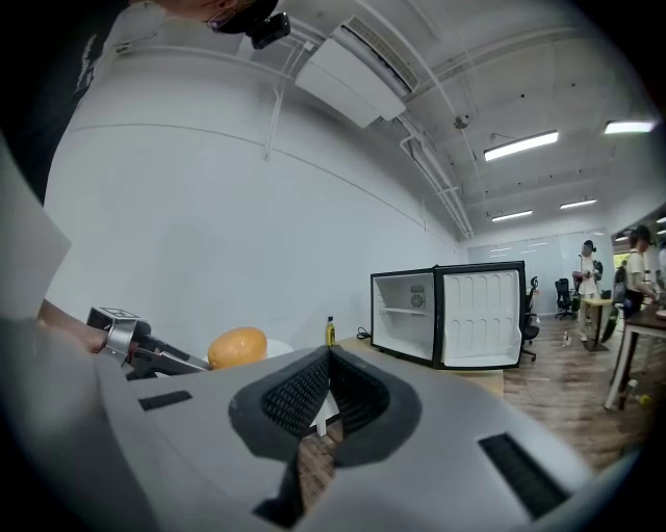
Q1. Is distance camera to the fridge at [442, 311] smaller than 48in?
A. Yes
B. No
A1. A

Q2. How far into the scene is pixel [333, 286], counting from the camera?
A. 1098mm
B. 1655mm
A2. A

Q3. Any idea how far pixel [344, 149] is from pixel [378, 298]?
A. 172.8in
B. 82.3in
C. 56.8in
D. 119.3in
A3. C

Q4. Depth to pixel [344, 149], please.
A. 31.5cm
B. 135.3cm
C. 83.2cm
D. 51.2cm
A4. B

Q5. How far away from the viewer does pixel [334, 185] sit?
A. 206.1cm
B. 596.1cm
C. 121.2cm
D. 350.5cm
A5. C

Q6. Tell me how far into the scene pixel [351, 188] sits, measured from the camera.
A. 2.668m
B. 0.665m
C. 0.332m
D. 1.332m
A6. D

